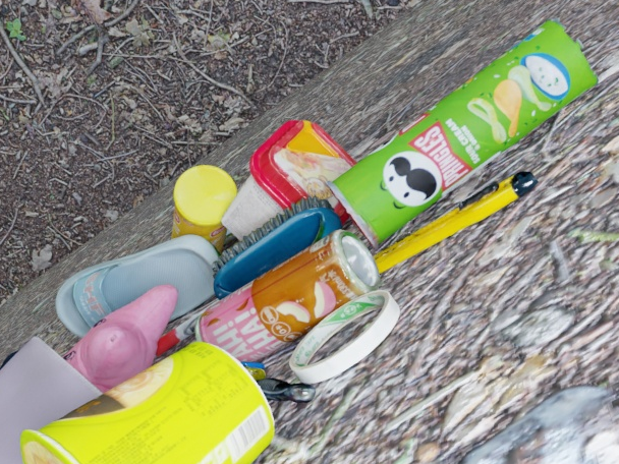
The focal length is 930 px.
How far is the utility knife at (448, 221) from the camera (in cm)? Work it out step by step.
Edge pixels: (376, 265), (534, 175)
Real size across the view ~ 13.8 cm
Size in the image = sqrt((534 - 376)**2 + (265 - 175)**2) = 182 px
Depth = focal length * real size / size in the image = 930 * 13.8 / 182 = 70.5 cm
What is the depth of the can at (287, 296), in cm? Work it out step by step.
Edge pixels: (201, 340), (364, 242)
Real size across the view ~ 14.8 cm
Size in the image = sqrt((364 - 201)**2 + (340 - 242)**2) = 190 px
Depth = focal length * real size / size in the image = 930 * 14.8 / 190 = 72.4 cm
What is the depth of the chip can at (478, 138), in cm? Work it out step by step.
Edge pixels: (351, 216), (581, 44)
Real size across the view ~ 24.4 cm
Size in the image = sqrt((581 - 351)**2 + (216 - 44)**2) = 287 px
Depth = focal length * real size / size in the image = 930 * 24.4 / 287 = 79.1 cm
